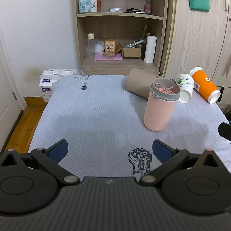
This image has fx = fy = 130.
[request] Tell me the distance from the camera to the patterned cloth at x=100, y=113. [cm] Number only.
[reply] 34.0
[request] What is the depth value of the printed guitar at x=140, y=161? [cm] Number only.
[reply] 25.3
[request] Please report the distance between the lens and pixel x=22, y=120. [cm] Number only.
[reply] 122.5
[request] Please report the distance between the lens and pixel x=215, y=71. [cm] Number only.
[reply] 67.9
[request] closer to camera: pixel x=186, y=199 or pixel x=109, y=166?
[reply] pixel x=186, y=199
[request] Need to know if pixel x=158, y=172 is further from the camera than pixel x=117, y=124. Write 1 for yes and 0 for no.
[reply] 0
